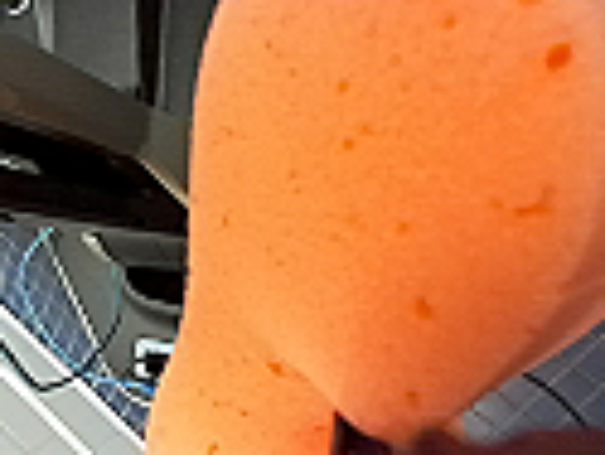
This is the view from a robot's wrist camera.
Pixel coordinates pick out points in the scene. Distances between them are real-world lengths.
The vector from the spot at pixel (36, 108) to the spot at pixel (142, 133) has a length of 6.2cm.
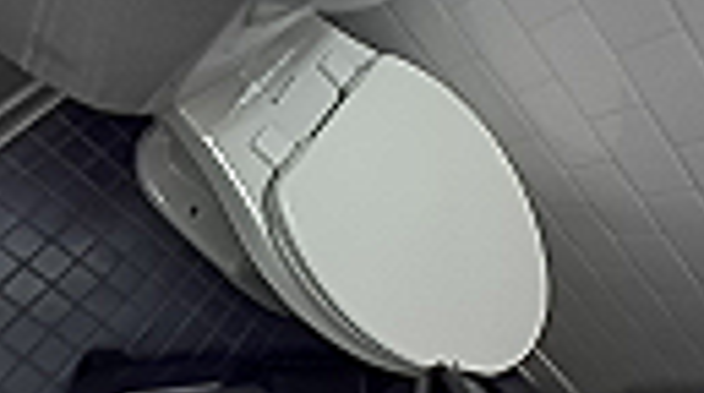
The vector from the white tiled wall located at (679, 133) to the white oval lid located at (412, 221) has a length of 35.0cm.
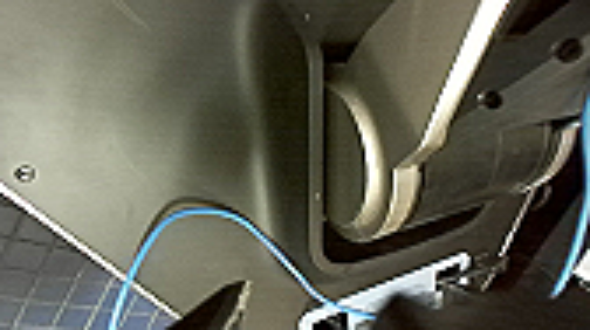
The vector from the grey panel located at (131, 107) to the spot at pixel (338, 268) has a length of 20.2cm.
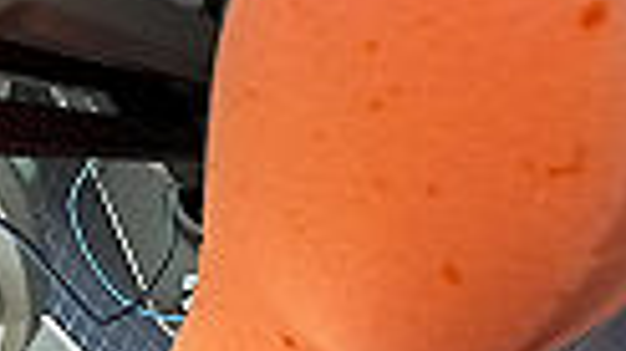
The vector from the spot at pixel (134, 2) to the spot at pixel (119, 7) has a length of 0.9cm.
